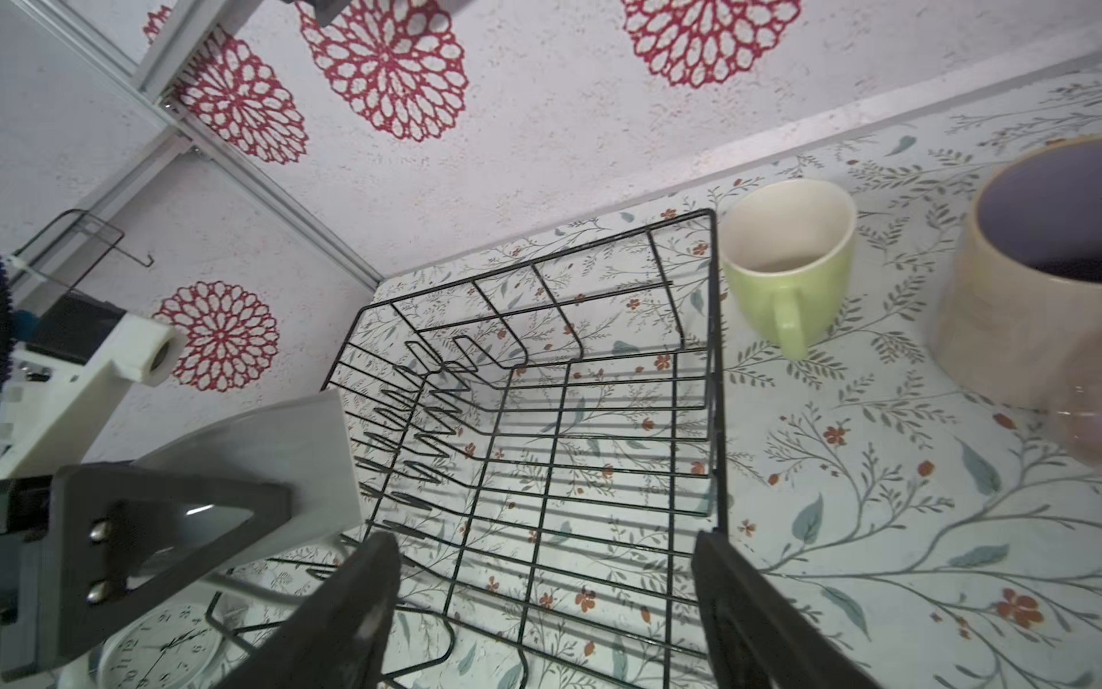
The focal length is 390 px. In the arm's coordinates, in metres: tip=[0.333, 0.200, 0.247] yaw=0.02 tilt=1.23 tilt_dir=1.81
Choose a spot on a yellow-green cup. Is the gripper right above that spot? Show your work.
Yellow-green cup: pixel (786, 233)
Spot straight below the gripper: (740, 641)
Error right in the picture ≈ 0.118 m
Error up in the picture ≈ 0.231 m
Picture right, in the arm's axes = (cos(yaw), sin(yaw)) = (cos(0.02), sin(0.02)) = (1.000, 0.020)
Picture up, in the arm's axes = (-sin(yaw), cos(yaw)) = (-0.020, 1.000)
Move = error right × picture right + error up × picture up = 0.118 × (1.000, 0.020) + 0.231 × (-0.020, 1.000) = (0.113, 0.233) m
New position = tip + move = (0.333, 0.200) + (0.113, 0.233) = (0.446, 0.433) m
Length of the move = √(0.113² + 0.233²) = 0.259 m
Lined up (within 0.02 m)? 0.259 ≥ 0.02, so no
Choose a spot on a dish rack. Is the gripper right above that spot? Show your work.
Dish rack: pixel (530, 383)
Spot straight below the gripper: (740, 641)
Error right in the picture ≈ -0.161 m
Error up in the picture ≈ 0.231 m
Picture right, in the arm's axes = (cos(yaw), sin(yaw)) = (cos(0.02), sin(0.02)) = (1.000, 0.020)
Picture up, in the arm's axes = (-sin(yaw), cos(yaw)) = (-0.020, 1.000)
Move = error right × picture right + error up × picture up = -0.161 × (1.000, 0.020) + 0.231 × (-0.020, 1.000) = (-0.166, 0.228) m
New position = tip + move = (0.333, 0.200) + (-0.166, 0.228) = (0.167, 0.428) m
Length of the move = √((-0.166)² + 0.228²) = 0.282 m
Lined up (within 0.02 m)? 0.282 ≥ 0.02, so no
